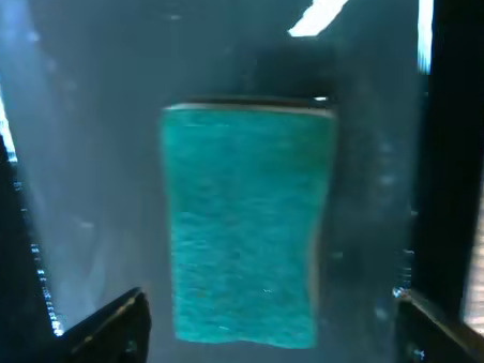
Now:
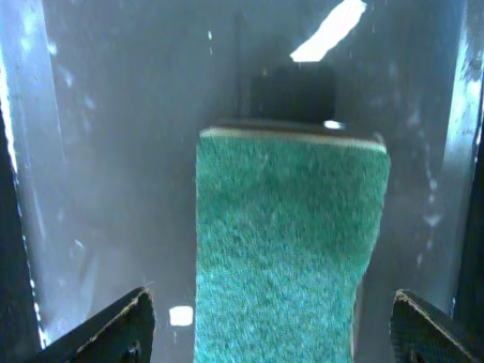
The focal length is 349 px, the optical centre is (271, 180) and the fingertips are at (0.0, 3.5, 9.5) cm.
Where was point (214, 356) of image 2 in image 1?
[192, 303]
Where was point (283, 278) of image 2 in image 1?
[247, 234]
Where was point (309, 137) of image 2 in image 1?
[263, 107]
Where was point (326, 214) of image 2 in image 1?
[280, 174]
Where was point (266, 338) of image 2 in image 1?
[235, 288]
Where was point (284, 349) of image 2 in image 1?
[252, 296]
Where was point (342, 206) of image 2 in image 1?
[294, 167]
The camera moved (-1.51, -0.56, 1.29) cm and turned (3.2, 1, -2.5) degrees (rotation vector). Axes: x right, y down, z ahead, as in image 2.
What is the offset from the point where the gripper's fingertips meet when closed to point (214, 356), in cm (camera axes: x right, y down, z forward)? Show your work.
In image 1: (192, 303)
Lens distortion: small
Corrected for the turn = (192, 303) rotated by (-3.2, -1, 2.5) degrees = (178, 322)
Disparity in x = 178 - 214 = -36 px
Pixels from centre = 178 - 271 = -93 px
Depth = (focal length * move right - pixels from centre * move ahead) / disparity = (349 * (-1.51) - (-93) * 1.29) / (-36) = (-526.99 - (-119.97)) / (-36) = -407.02 / (-36) = 11.3 cm
Right of the camera = (x - centre x) * depth / focal length = (214 - 271) * 11.3 / 349 = -1.8 cm
Down from the camera = (y - centre y) * depth / focal length = (356 - 180) * 11.3 / 349 = 5.7 cm
From the fingertips = (right, down, depth) - fingertips = (-1.8, 5.7, 11.3) - (0.0, 3.5, 9.5) = (-1.8, 2.2, 1.8) cm
Between the fingers? no
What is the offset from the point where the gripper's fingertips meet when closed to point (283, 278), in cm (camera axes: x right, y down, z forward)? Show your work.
In image 1: (247, 234)
Lens distortion: small
Corrected for the turn = (247, 234) rotated by (-3.2, -1, 2.5) degrees = (238, 253)
Disparity in x = 238 - 283 = -45 px
Pixels from centre = 238 - 271 = -33 px
Depth = (focal length * move right - pixels from centre * move ahead) / disparity = (349 * (-1.51) - (-33) * 1.29) / (-45) = (-526.99 - (-42.57)) / (-45) = -484.42 / (-45) = 10.8 cm
Right of the camera = (x - centre x) * depth / focal length = (283 - 271) * 10.8 / 349 = 0.4 cm
Down from the camera = (y - centre y) * depth / focal length = (278 - 180) * 10.8 / 349 = 3.0 cm
From the fingertips = (right, down, depth) - fingertips = (0.4, 3.0, 10.8) - (0.0, 3.5, 9.5) = (0.4, -0.5, 1.3) cm
Between the fingers? maybe
